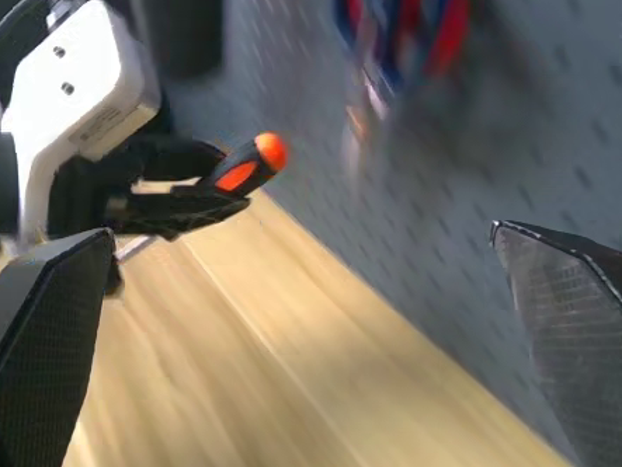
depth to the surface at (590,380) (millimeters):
82
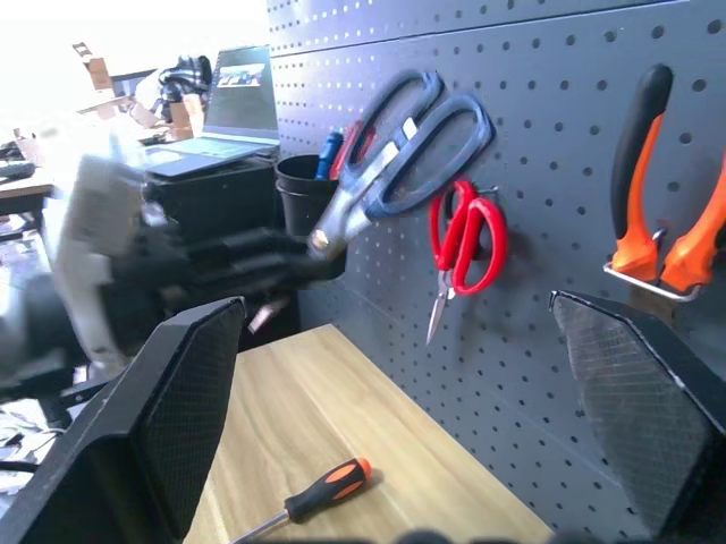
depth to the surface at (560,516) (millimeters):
370
